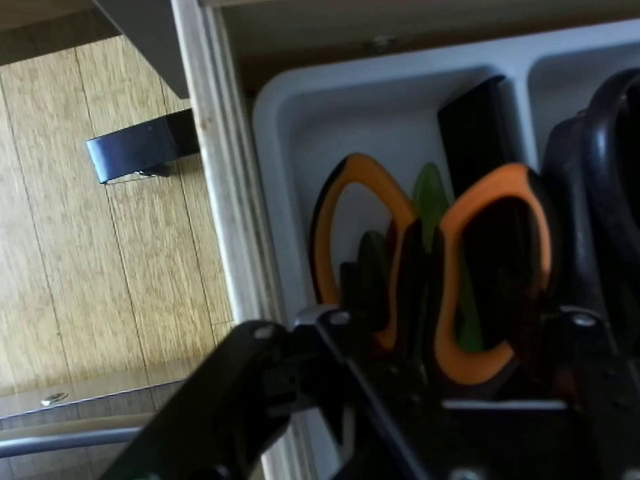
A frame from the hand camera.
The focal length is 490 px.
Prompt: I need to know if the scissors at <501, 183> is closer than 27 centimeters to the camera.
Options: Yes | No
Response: Yes

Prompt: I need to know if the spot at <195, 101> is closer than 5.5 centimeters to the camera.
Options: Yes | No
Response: No

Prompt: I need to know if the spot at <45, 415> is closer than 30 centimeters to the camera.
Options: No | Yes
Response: No

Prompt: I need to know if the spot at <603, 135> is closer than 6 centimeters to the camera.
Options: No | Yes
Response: No

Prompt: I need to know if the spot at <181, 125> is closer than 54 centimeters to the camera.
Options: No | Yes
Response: No

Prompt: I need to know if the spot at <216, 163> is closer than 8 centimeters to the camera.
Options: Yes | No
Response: No

